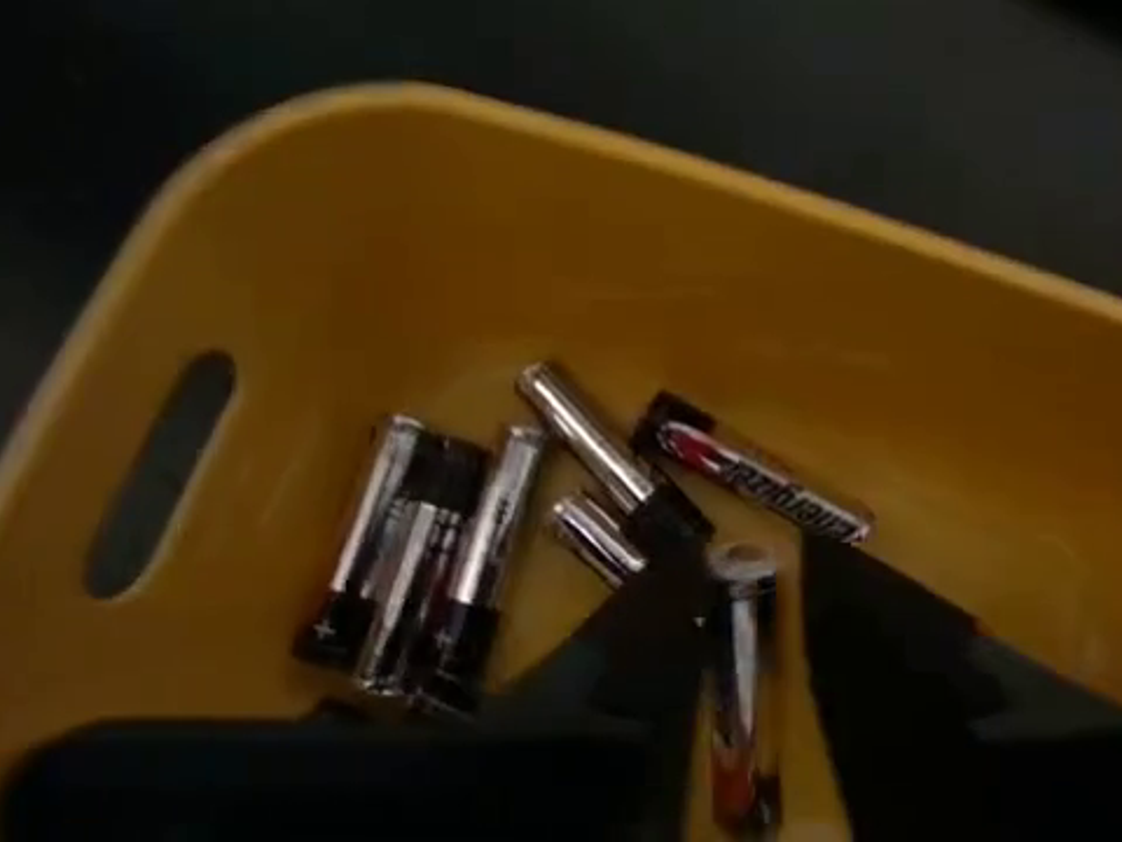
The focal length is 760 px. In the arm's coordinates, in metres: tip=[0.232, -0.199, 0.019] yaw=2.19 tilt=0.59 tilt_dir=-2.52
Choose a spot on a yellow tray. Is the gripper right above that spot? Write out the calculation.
Yellow tray: at (1039, 422)
Going straight down, the gripper lands at: (731, 563)
Offset right in the image ≈ 0.045 m
Offset up in the image ≈ 0.020 m
Image right, in the arm's axes = (cos(yaw), sin(yaw)) = (cos(2.19), sin(2.19)) = (-0.580, 0.814)
Image up, in the arm's axes = (-sin(yaw), cos(yaw)) = (-0.814, -0.580)
Move = offset right · image right + offset up · image up = 0.045 · (-0.580, 0.814) + 0.020 · (-0.814, -0.580) = (-0.042, 0.025) m
Target = tip + move = (0.232, -0.199) + (-0.042, 0.025) = (0.190, -0.174) m
Distance to move = √((-0.042)² + 0.025²) = 0.049 m
Lined up (within 0.02 m)? 0.049 ≥ 0.02, so no
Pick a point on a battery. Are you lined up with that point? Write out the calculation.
Battery: at (739, 681)
Going straight down, the gripper lands at: (731, 563)
Offset right in the image ≈ 0.001 m
Offset up in the image ≈ -0.019 m
Image right, in the arm's axes = (cos(yaw), sin(yaw)) = (cos(2.19), sin(2.19)) = (-0.580, 0.814)
Image up, in the arm's axes = (-sin(yaw), cos(yaw)) = (-0.814, -0.580)
Move = offset right · image right + offset up · image up = 0.001 · (-0.580, 0.814) + (-0.019) · (-0.814, -0.580) = (0.015, 0.012) m
Target = tip + move = (0.232, -0.199) + (0.015, 0.012) = (0.247, -0.187) m
Distance to move = √(0.015² + 0.012²) = 0.019 m
Lined up (within 0.02 m)? 0.019 < 0.02, so yes
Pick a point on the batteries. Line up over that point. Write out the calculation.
Batteries: at (435, 557)
Going straight down, the gripper lands at: (731, 563)
Offset right in the image ≈ -0.052 m
Offset up in the image ≈ 0.001 m
Image right, in the arm's axes = (cos(yaw), sin(yaw)) = (cos(2.19), sin(2.19)) = (-0.580, 0.814)
Image up, in the arm's axes = (-sin(yaw), cos(yaw)) = (-0.814, -0.580)
Move = offset right · image right + offset up · image up = -0.052 · (-0.580, 0.814) + 0.001 · (-0.814, -0.580) = (0.029, -0.043) m
Target = tip + move = (0.232, -0.199) + (0.029, -0.043) = (0.261, -0.242) m
Distance to move = √(0.029² + (-0.043)²) = 0.052 m
Lined up to begin with (within 0.02 m)? 0.052 ≥ 0.02, so no
